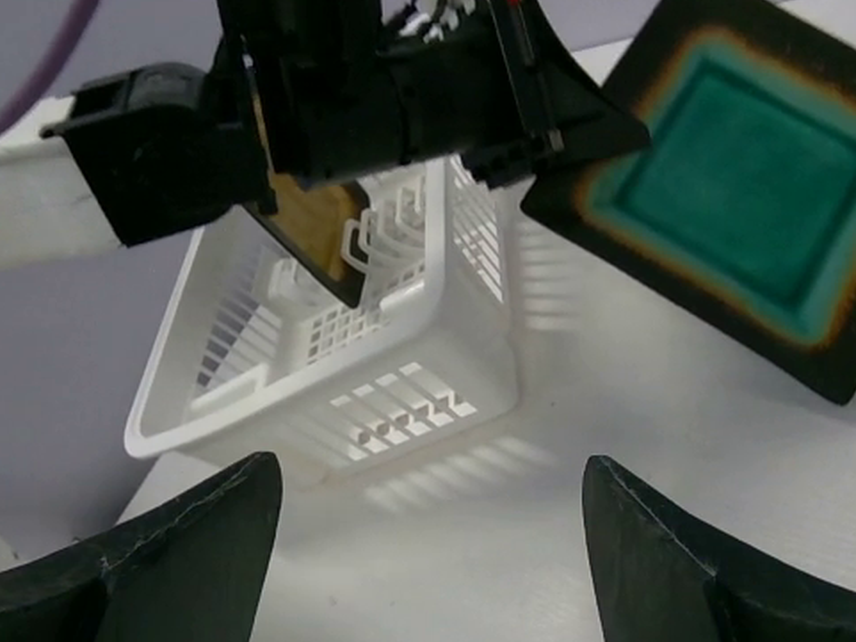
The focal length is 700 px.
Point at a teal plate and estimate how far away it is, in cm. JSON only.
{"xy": [789, 194], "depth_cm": 40.2}
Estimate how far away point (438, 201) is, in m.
0.46
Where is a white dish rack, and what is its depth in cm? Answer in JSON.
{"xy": [251, 310], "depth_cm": 72.8}
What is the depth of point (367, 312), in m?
0.69
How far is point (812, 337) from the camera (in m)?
0.38
